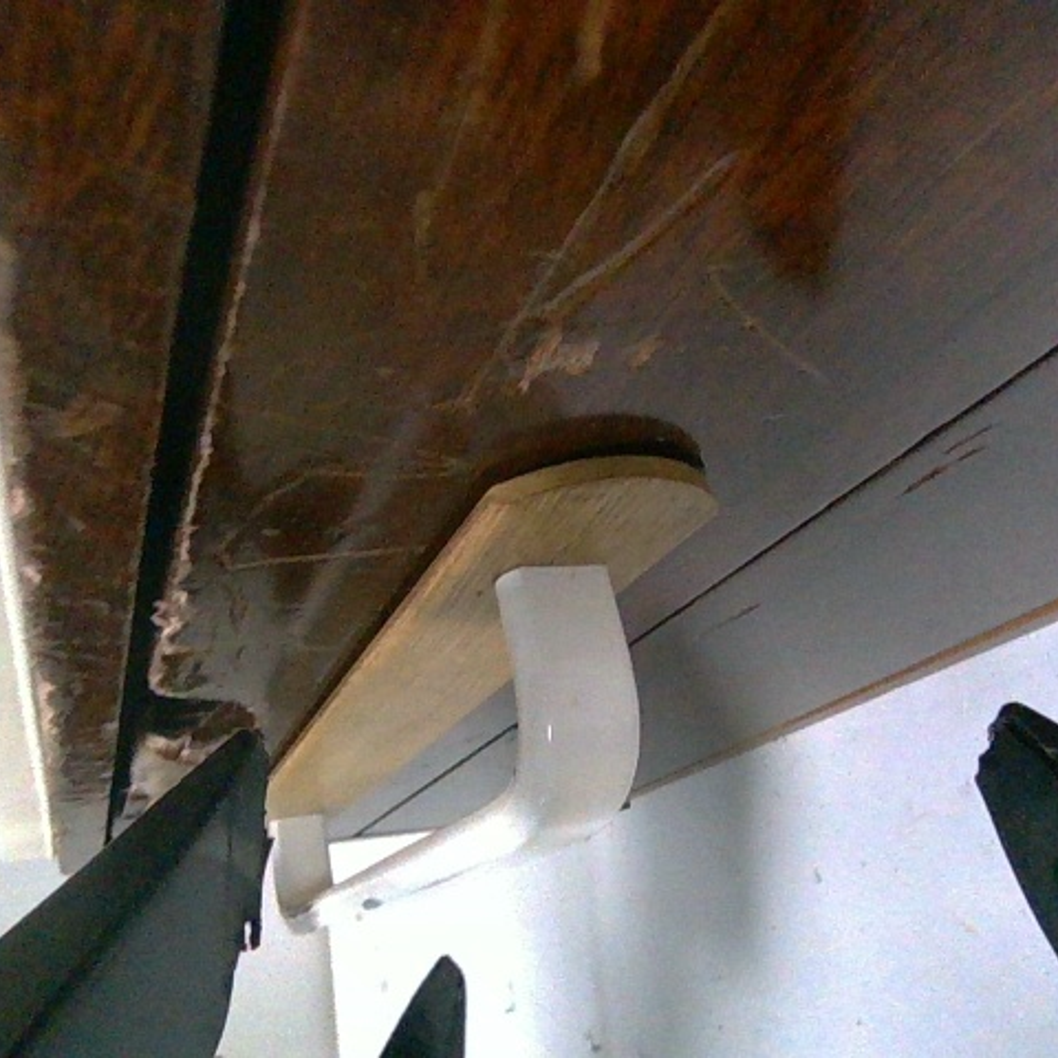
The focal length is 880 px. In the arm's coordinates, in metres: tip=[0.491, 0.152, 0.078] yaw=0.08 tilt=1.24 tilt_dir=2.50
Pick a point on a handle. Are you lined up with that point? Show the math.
Handle: at (571, 706)
Going straight down, the gripper lands at: (585, 736)
Offset right in the image ≈ 0.005 m
Offset up in the image ≈ 0.004 m
Image right, in the arm's axes = (cos(yaw), sin(yaw)) = (cos(0.08), sin(0.08)) = (0.997, 0.080)
Image up, in the arm's axes = (-sin(yaw), cos(yaw)) = (-0.080, 0.997)
Move = offset right * image right + offset up * image up = 0.005 * (0.997, 0.080) + 0.004 * (-0.080, 0.997) = (0.005, 0.004) m
Goal = tip + move = (0.491, 0.152) + (0.005, 0.004) = (0.496, 0.156) m
Distance to move = sqrt(0.005^2 + 0.004^2) = 0.006 m
Lined up (within 0.02 m)? 0.006 < 0.02, so yes
